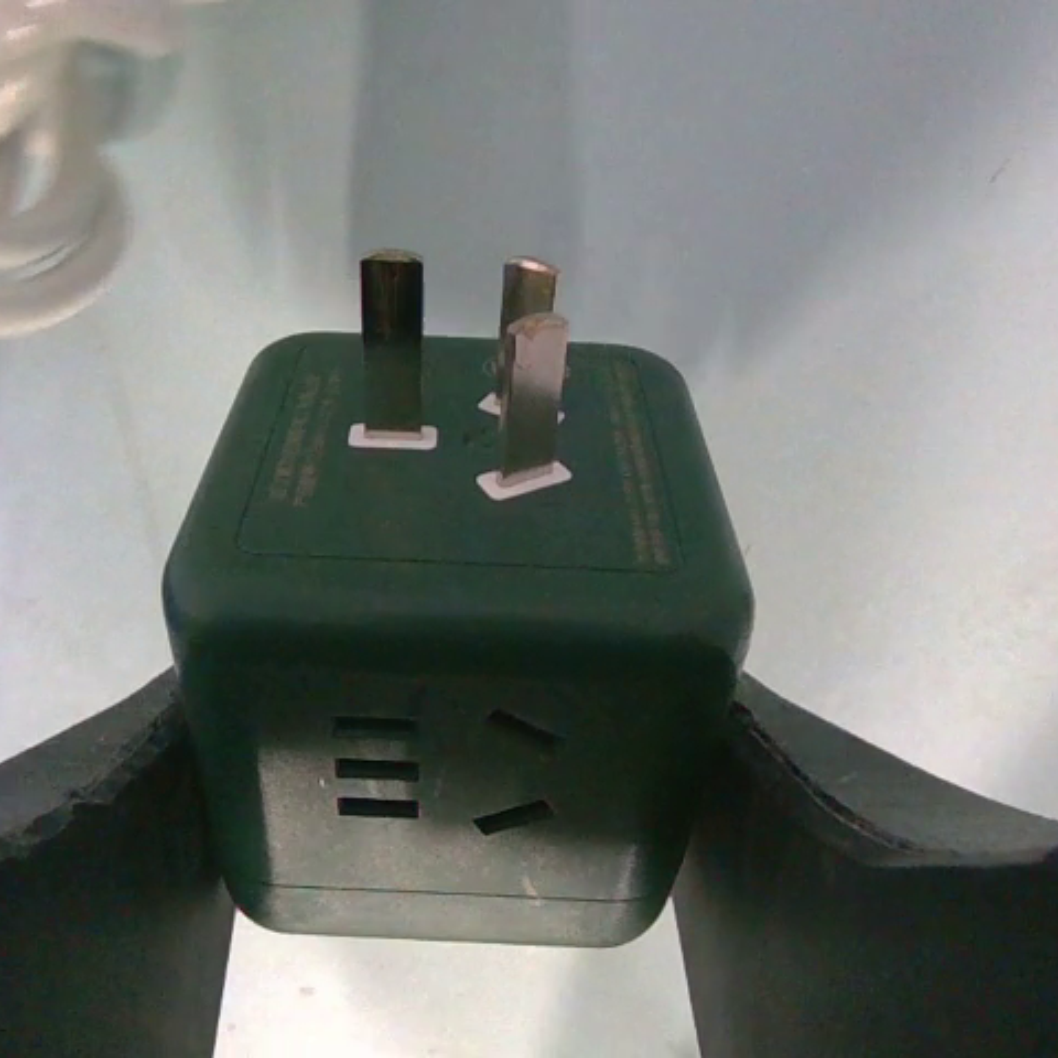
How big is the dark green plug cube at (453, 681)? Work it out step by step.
True span ≈ 7.2 cm
Edges: (443, 937), (468, 340)
Apparent span = sqrt((468 - 443)^2 + (937 - 340)^2) = 598 px
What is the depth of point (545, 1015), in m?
0.290
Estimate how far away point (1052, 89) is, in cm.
12.7
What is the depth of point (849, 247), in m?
0.143
